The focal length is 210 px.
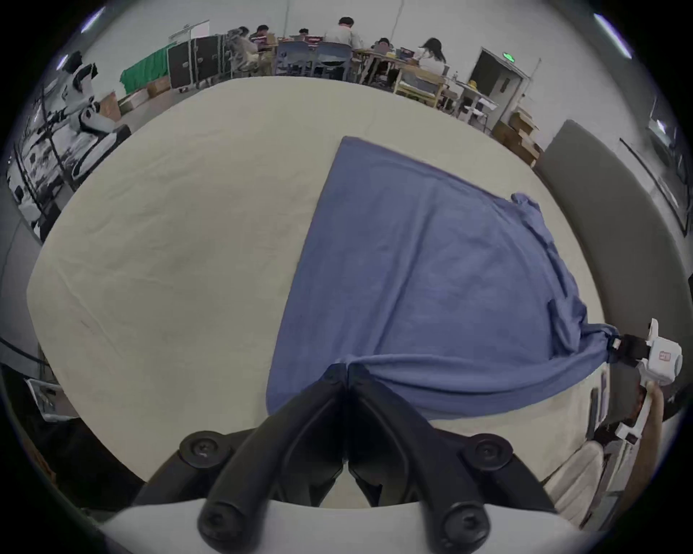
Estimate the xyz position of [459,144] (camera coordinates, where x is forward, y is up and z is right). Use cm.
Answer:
(54.4, 46.5, 39.1)

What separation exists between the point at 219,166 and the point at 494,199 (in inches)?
21.44

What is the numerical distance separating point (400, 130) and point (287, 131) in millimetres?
312

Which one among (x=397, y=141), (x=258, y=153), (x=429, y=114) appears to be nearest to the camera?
(x=258, y=153)

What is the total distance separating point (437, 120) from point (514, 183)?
434 millimetres

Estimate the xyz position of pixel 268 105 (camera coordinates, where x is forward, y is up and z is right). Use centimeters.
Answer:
(44.1, 51.6, -23.5)

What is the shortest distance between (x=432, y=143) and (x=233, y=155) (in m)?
0.505

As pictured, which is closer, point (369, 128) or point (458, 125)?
point (369, 128)

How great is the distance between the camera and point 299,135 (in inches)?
13.87

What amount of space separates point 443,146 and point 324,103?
1.282 feet

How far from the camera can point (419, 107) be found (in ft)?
2.410

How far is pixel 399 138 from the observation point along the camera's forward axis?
42.9cm

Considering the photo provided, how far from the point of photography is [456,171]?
40.6 centimetres

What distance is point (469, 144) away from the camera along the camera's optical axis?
58.8 cm

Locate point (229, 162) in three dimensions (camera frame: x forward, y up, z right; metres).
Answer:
(0.280, 0.199, -0.203)

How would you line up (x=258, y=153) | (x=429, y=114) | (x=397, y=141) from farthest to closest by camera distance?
(x=429, y=114) > (x=397, y=141) > (x=258, y=153)

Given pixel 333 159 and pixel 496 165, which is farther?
pixel 496 165

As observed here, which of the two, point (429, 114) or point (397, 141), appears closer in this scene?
point (397, 141)

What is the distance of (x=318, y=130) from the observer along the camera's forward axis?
0.376 metres

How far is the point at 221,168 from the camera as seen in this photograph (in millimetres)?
270

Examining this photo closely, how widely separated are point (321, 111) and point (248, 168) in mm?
344

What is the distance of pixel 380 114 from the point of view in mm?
520

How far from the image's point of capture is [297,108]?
0.445m
